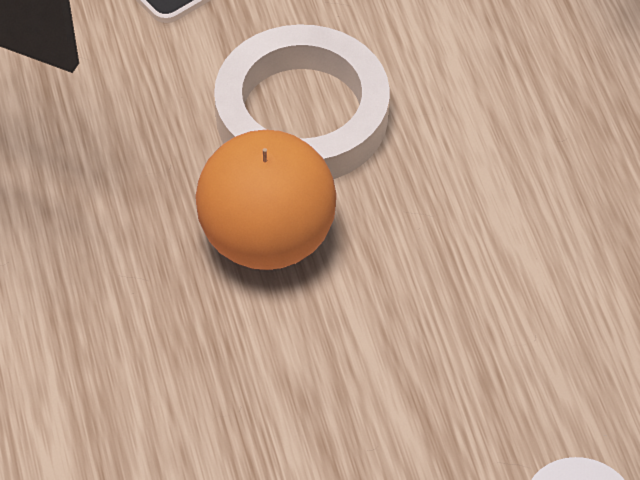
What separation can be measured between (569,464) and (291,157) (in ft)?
0.77

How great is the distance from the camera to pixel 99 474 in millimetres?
997

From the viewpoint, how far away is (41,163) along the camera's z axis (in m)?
1.12

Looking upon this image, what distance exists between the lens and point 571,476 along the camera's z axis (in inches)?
38.50

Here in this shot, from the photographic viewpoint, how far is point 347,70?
3.757ft

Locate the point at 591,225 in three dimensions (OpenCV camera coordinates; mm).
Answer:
(167, -9, 1097)

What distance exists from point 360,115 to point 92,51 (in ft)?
0.62

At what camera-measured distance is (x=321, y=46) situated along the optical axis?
1145 millimetres

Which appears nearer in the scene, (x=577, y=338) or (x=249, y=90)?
(x=577, y=338)

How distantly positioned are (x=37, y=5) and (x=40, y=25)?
1.6 centimetres

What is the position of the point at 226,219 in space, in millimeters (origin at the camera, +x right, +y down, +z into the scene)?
(-54, -12, 1025)

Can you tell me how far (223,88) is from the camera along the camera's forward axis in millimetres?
1124

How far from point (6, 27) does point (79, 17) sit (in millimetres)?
208

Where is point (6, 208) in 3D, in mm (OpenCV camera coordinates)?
(-194, -19, 1100)

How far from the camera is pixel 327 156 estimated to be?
1.09m

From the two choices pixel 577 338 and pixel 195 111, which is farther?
pixel 195 111

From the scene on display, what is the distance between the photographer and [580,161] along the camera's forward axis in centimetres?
112.4

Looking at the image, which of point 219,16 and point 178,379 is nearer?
point 178,379

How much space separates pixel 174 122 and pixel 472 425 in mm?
283

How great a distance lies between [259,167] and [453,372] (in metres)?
0.16

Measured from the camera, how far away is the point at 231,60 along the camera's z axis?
1.14 meters
